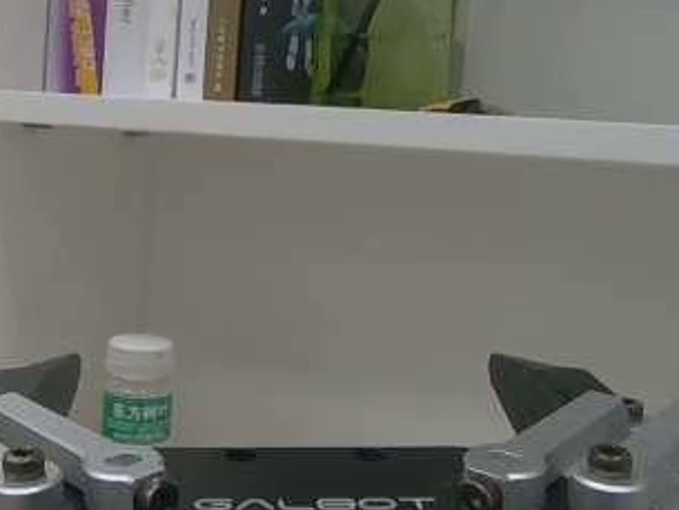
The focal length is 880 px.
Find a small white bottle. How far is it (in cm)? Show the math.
Position in the image: (136, 415)
Edges: (106, 388), (172, 390)
Size in pixels = sqrt((172 - 106)**2 + (390 - 388)**2) = 66 px
Real size ~ 3.9 cm
Depth = focal length * real size / size in pixels = 880 * 3.9 / 66 = 52.0 cm
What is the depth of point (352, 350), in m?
0.683
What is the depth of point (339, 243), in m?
0.686
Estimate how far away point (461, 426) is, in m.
0.656
